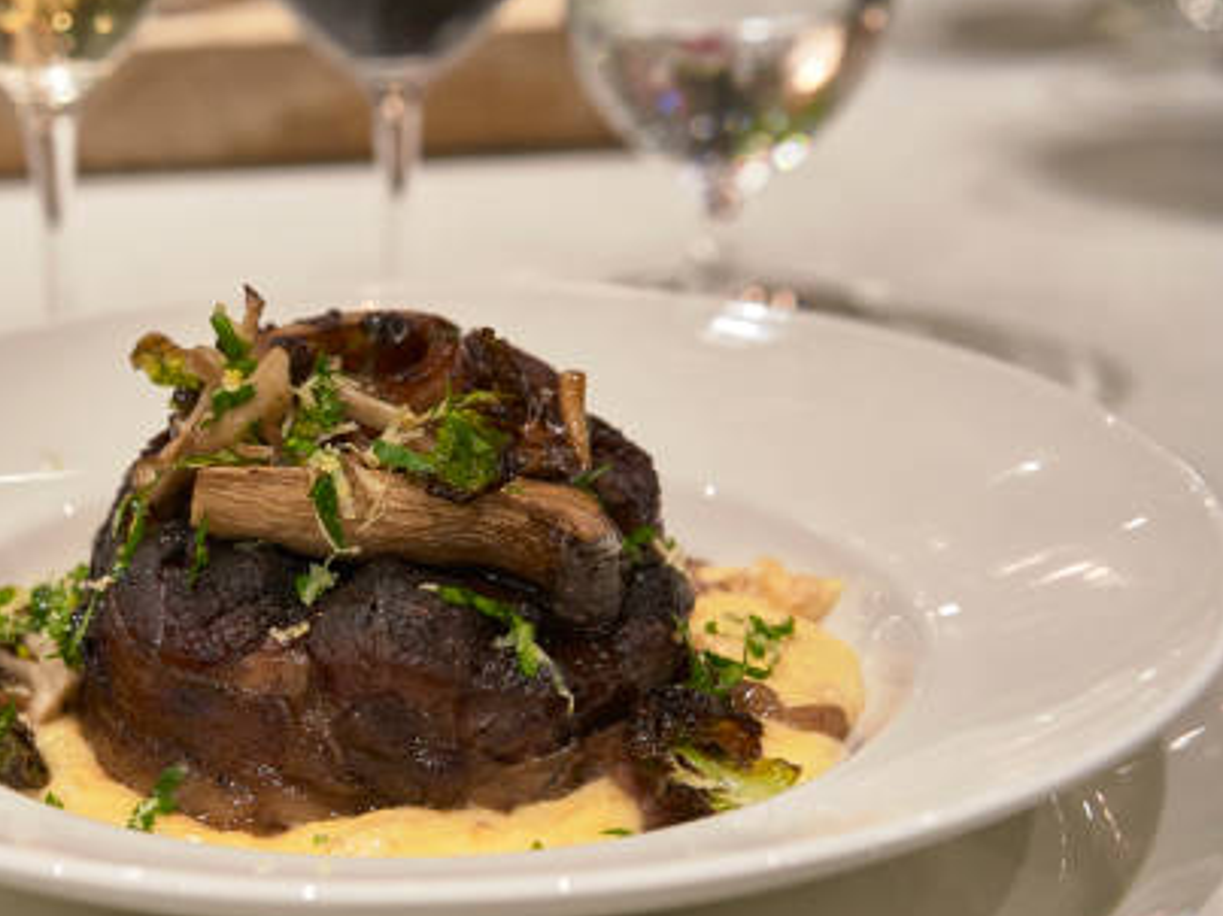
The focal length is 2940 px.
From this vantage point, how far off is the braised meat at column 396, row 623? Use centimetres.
Approx. 43.5 centimetres.
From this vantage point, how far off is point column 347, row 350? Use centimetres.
Approx. 46.9 centimetres.
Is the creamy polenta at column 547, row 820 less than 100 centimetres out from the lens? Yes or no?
Yes.
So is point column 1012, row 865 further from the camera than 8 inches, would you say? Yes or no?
Yes.
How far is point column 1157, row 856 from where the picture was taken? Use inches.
Approx. 16.2 inches.
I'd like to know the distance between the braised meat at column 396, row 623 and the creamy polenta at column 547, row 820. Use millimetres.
Approx. 37 millimetres.
